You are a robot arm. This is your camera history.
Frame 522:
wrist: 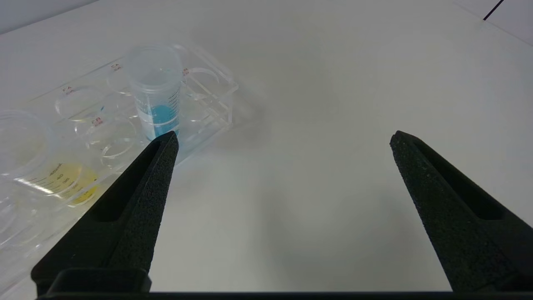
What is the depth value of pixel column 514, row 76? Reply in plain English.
I'd estimate 411 mm.
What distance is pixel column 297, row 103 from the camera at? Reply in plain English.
Pixel column 297, row 103 sits about 319 mm away.
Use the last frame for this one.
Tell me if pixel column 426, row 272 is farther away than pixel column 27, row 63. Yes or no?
No
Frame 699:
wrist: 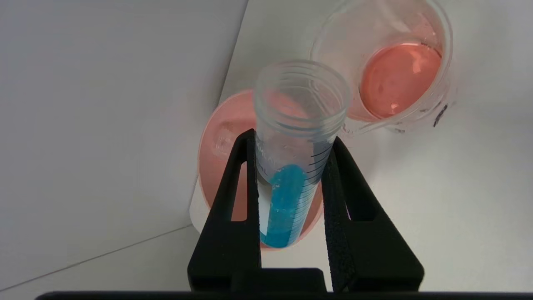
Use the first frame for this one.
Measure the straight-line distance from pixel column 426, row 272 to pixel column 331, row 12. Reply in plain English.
It's about 378 mm.
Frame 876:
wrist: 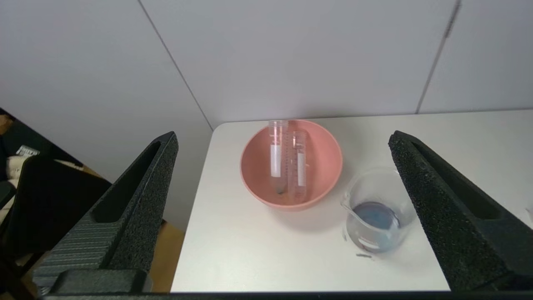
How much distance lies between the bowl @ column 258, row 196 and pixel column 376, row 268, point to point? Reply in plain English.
Roughly 188 mm.
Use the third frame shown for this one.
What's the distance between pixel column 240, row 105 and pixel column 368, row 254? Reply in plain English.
Around 330 mm.
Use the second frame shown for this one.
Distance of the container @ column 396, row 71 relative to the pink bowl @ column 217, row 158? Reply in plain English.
It's about 201 mm.
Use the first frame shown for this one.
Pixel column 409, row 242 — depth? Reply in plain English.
Close to 253 mm.
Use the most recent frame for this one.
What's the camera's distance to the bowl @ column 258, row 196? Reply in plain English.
Roughly 396 mm from the viewpoint.
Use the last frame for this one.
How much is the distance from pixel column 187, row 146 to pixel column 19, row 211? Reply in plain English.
Straight line: 462 mm.
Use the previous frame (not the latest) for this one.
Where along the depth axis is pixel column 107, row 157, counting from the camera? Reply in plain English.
Roughly 285 mm from the viewpoint.
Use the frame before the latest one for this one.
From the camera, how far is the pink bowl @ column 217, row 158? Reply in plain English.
303 mm from the camera.
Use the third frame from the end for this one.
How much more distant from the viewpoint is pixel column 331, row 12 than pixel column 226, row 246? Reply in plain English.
It's 198 mm deeper.
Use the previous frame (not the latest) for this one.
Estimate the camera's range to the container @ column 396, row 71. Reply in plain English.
I'd estimate 243 mm.
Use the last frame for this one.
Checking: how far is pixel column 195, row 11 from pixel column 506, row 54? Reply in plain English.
Looks like 431 mm.
